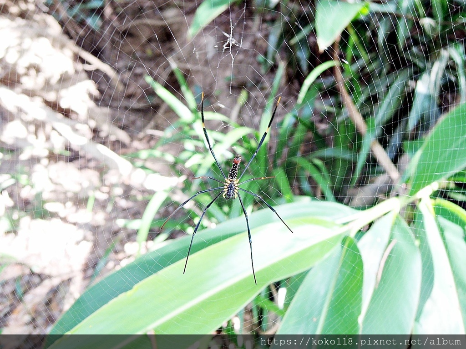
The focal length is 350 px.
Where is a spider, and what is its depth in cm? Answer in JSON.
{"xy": [229, 186], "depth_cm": 25.6}
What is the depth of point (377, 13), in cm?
24.1
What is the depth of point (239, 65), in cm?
28.4
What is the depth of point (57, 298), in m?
0.290
